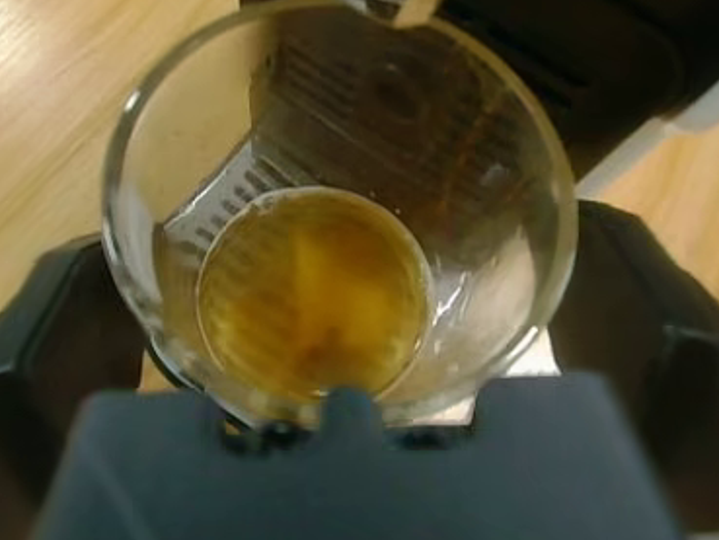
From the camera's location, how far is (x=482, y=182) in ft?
0.360

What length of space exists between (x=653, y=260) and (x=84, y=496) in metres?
0.084

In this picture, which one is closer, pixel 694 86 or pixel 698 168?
pixel 694 86

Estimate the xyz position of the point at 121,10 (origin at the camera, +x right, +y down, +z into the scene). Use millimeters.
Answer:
(-89, -97, 213)

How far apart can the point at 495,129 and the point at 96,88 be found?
15.8 centimetres

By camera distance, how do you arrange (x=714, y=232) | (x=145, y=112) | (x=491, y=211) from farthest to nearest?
1. (x=714, y=232)
2. (x=491, y=211)
3. (x=145, y=112)

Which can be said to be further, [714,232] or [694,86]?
[714,232]

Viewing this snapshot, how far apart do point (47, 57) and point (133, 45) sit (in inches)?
1.18

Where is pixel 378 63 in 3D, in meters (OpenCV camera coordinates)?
(0.004, -0.038, 0.107)

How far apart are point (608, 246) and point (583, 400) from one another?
0.049m

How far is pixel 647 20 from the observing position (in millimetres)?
84

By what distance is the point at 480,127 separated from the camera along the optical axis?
105 mm

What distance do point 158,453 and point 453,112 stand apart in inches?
3.15

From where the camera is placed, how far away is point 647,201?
223mm

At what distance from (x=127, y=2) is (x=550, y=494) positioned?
0.752 feet

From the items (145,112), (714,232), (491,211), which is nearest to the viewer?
(145,112)

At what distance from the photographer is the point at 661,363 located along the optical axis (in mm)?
81

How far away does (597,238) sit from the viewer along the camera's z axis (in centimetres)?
10.1

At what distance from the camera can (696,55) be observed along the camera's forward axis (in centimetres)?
8.5

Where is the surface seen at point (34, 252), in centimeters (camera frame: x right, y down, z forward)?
(-10.3, -0.6, 17.8)

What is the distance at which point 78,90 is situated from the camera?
7.84 inches

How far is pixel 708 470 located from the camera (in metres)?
0.080
